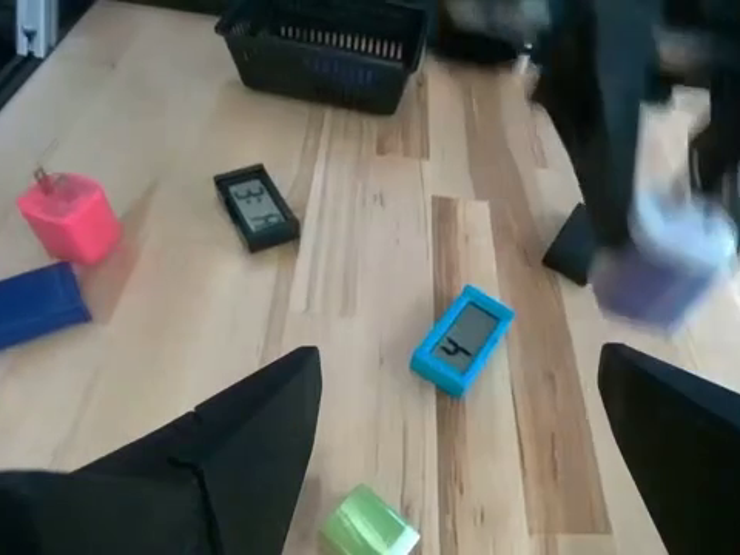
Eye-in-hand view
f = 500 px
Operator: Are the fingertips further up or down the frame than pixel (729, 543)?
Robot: up
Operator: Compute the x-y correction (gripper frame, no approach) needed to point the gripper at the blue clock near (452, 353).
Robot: 0.5 centimeters right; 8.5 centimeters down
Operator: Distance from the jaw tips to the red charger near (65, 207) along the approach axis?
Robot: about 16.9 centimeters
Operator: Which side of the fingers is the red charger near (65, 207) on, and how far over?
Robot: 20.6 centimeters left
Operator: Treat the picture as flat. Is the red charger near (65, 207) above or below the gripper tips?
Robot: above
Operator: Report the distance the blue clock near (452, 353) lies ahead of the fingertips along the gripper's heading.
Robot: about 15.4 centimeters
